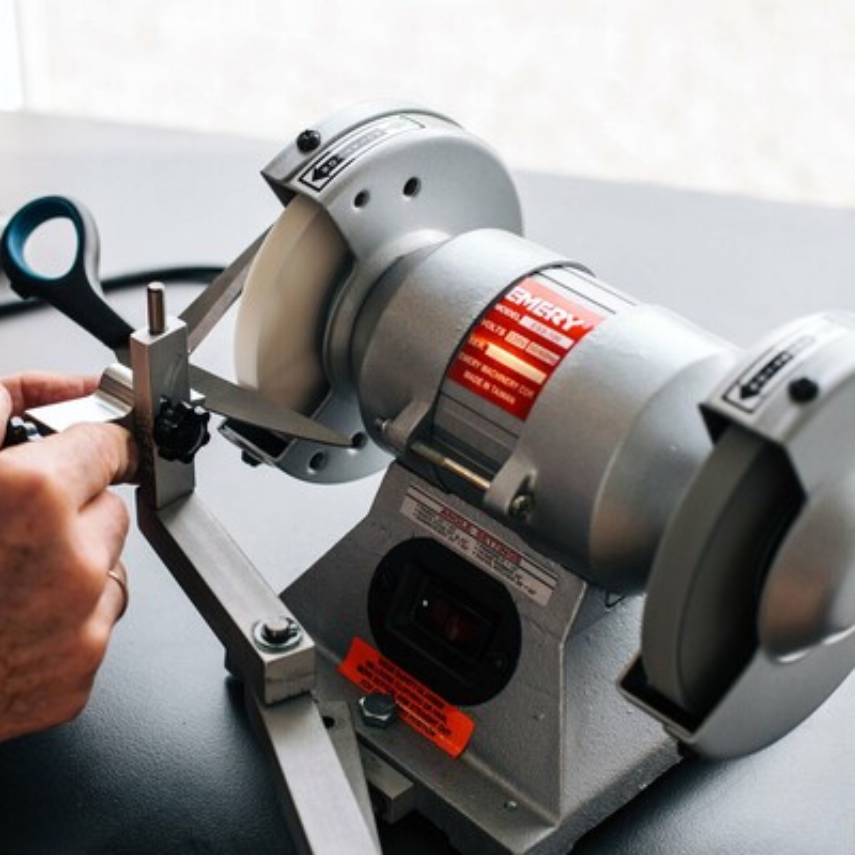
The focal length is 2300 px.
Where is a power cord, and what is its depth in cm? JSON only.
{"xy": [7, 308], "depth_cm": 139.7}
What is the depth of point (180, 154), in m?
1.564
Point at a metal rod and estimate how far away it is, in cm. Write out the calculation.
Location: (449, 464)
Endpoints: (411, 445), (488, 486)
Size in the image = √((488 − 411)² + (486 − 445)²) = 87 px
Real size ≈ 3.8 cm
Distance from the camera = focal length × real size ÷ size in the image = 2300 × 3.8 ÷ 87 = 100.5 cm
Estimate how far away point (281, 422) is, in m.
1.043
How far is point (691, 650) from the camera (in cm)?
88.7
